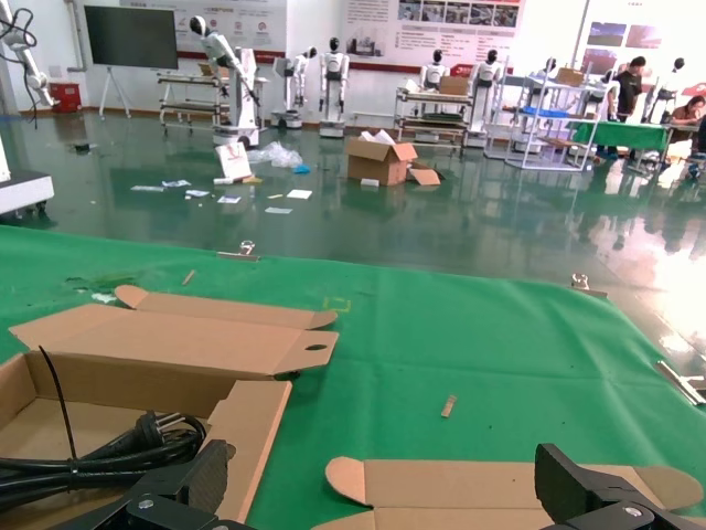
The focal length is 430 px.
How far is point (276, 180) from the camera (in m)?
4.21
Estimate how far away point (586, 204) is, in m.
4.13
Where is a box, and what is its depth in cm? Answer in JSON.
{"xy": [373, 160], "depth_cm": 414.2}
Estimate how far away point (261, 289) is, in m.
0.66
